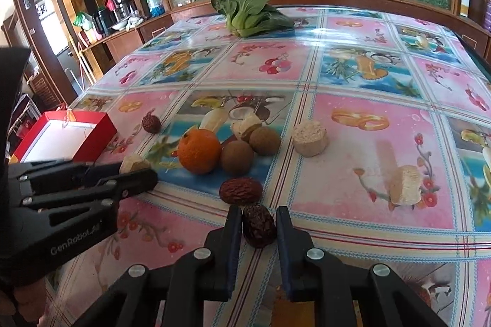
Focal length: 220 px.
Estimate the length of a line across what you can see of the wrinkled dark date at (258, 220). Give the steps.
Real size ≈ 2.5 cm
Opposite edges: (258, 204), (260, 248)
Size in pixels = √((260 − 258)² + (248 − 204)²) = 44 px
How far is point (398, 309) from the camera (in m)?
0.04
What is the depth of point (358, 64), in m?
0.24
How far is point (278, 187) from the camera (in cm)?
14.6
